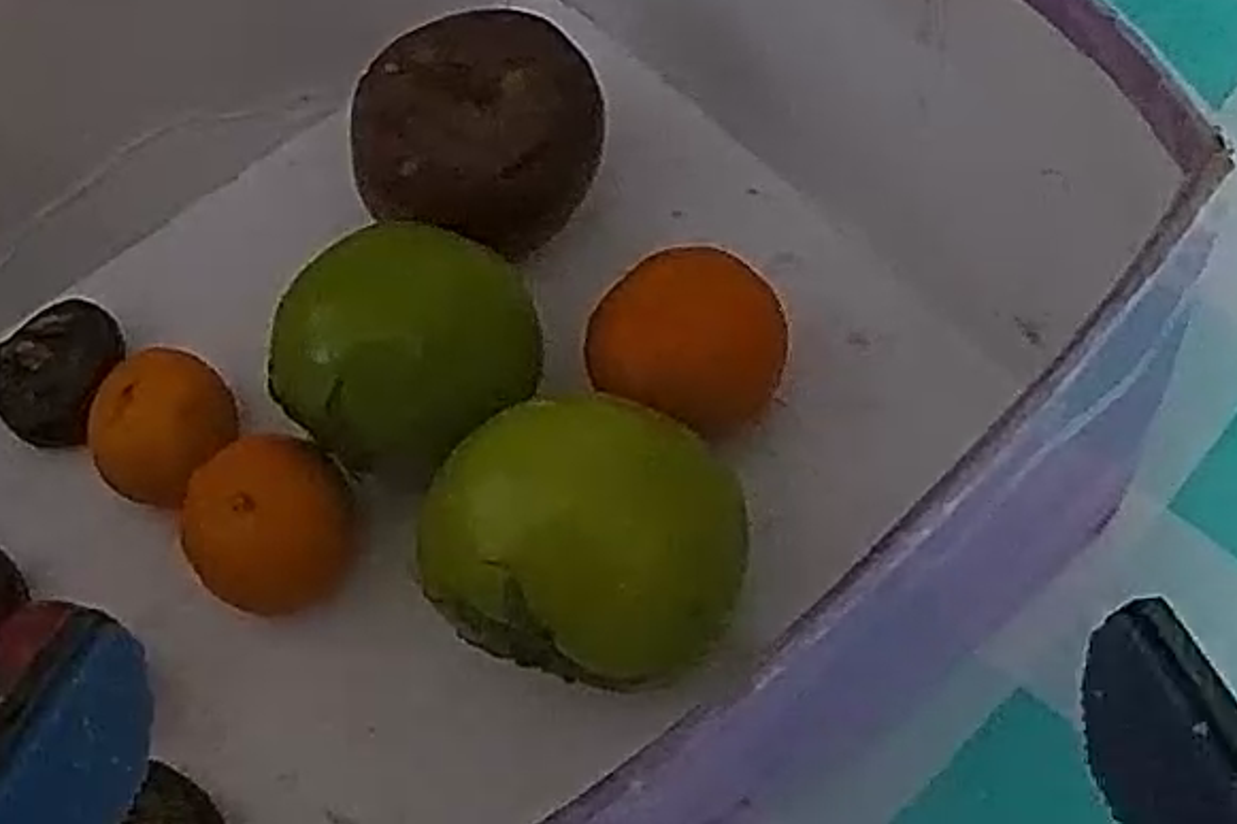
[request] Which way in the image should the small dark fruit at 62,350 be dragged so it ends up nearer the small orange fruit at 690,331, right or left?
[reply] Right
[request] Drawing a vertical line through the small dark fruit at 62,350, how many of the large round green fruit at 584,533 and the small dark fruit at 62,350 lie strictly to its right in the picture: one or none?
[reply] One
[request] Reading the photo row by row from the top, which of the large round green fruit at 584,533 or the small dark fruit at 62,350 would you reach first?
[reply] The small dark fruit
